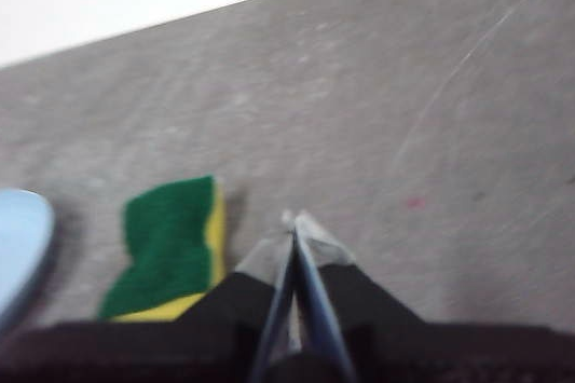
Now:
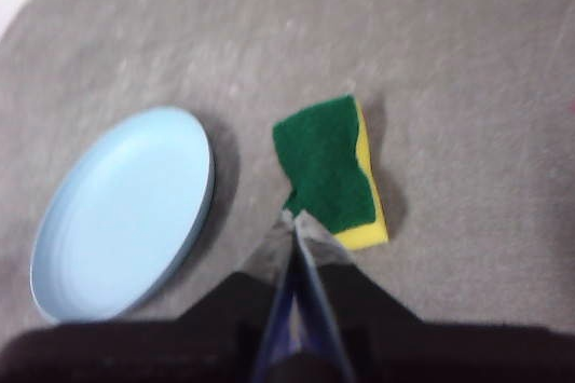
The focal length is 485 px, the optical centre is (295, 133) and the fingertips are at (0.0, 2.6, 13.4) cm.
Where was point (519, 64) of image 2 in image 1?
[368, 168]
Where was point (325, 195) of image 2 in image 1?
[163, 265]
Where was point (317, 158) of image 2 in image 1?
[164, 230]
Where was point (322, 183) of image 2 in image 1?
[163, 253]
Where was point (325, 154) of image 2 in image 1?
[173, 227]
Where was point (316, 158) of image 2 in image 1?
[163, 229]
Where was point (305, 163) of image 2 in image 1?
[151, 235]
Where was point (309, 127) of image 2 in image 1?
[162, 202]
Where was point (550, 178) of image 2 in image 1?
[387, 259]
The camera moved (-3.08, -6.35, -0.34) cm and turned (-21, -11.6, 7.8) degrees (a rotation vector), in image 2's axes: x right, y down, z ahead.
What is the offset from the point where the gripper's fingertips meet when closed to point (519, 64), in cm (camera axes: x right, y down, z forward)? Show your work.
Match in image 1: (368, 168)
Lens distortion: small
Corrected for the turn = (368, 168) rotated by (21, 11.6, -7.8) degrees = (472, -36)
Disparity in y = -36 − 64 = -100 px
Pixels from centre = -36 − 133 = -169 px
Depth = (focal length × move down − pixels from centre × move ahead) ÷ disparity = (485 × (-6.35) − (-169) × (-0.34)) ÷ (-100) = (-3079.75 − 57.46) ÷ (-100) = -3137.21 ÷ (-100) = 31.4 cm
Right of the camera = (x − centre x) × depth ÷ focal length = (519 − 295) × 31.4 ÷ 485 = 14.5 cm
Down from the camera = (y − centre y) × depth ÷ focal length = (64 − 133) × 31.4 ÷ 485 = -4.5 cm
Offset = (right, down, depth) − fingertips = (14.5, -4.5, 31.4) − (0.0, 2.6, 13.4) = (14.5, -7.1, 18.0) cm
Would closing now pinch that exact spot? no
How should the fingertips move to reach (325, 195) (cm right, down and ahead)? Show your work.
Match in image 1: (163, 265)
Lens distortion: small
Corrected for the turn = (163, 265) rotated by (21, 11.6, -7.8) degrees = (274, 92)
Disparity in y = 92 − 195 = -103 px
Pixels from centre = 92 − 133 = -41 px
Depth = (focal length × move down − pixels from centre × move ahead) ÷ disparity = (485 × (-6.35) − (-41) × (-0.34)) ÷ (-103) = (-3079.75 − 13.94) ÷ (-103) = -3093.69 ÷ (-103) = 30.0 cm
Right of the camera = (x − centre x) × depth ÷ focal length = (325 − 295) × 30.0 ÷ 485 = 1.9 cm
Down from the camera = (y − centre y) × depth ÷ focal length = (195 − 133) × 30.0 ÷ 485 = 3.8 cm
Offset = (right, down, depth) − fingertips = (1.9, 3.8, 30.0) − (0.0, 2.6, 13.4) = (1.9, 1.2, 16.6) cm
Would closing now pinch that exact spot? no
